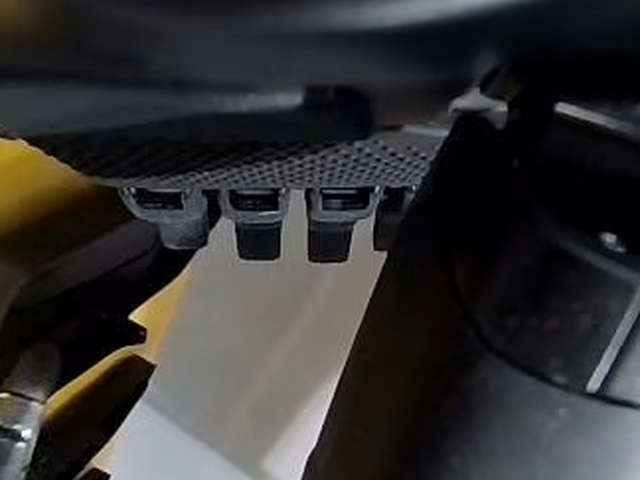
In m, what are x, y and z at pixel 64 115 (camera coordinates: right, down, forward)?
(-0.030, -0.014, 0.071)

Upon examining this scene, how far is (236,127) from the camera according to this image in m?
0.07

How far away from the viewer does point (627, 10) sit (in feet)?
0.17

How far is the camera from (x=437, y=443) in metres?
0.07

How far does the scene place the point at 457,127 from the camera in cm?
6.8

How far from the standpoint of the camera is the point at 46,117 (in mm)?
72

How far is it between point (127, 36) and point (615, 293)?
0.168 feet

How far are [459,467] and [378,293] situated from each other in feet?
0.07

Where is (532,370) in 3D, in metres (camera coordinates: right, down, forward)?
(0.022, 0.013, 0.061)

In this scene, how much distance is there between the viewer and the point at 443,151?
0.223 ft

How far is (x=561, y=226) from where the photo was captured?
0.06 m

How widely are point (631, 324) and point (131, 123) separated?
0.187 ft

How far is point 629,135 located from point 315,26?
0.103ft

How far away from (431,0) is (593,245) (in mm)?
26

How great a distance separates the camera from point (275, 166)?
0.09 metres

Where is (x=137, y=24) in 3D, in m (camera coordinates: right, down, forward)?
(-0.017, -0.019, 0.057)

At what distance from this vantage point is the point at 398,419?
6.9cm
